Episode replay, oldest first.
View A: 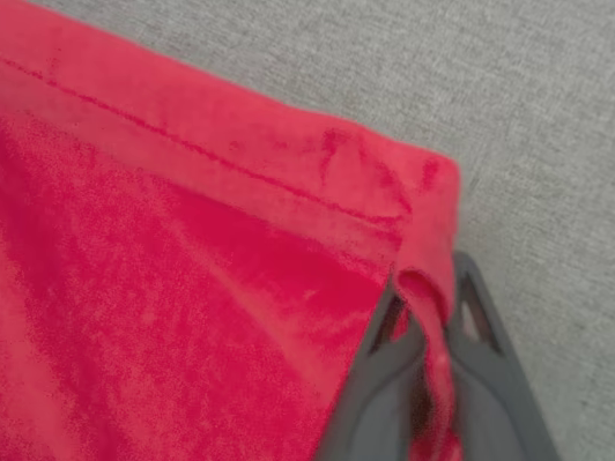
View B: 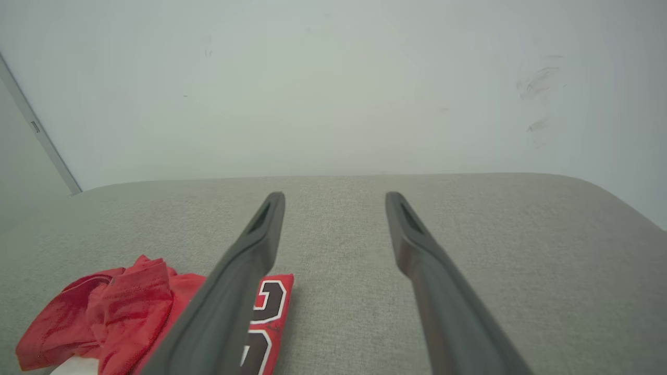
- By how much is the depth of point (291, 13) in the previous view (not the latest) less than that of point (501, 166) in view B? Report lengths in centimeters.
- 42 cm
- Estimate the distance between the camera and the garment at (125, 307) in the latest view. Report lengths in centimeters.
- 21 cm
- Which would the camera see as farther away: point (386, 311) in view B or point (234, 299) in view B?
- point (386, 311) in view B
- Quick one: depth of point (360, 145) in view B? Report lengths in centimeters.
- 66 cm
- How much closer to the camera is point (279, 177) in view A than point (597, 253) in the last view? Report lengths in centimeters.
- 8 cm
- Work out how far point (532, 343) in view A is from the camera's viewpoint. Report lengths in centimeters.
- 15 cm
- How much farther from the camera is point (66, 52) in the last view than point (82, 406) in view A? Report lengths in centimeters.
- 52 cm
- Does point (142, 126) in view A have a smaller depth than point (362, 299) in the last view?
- yes
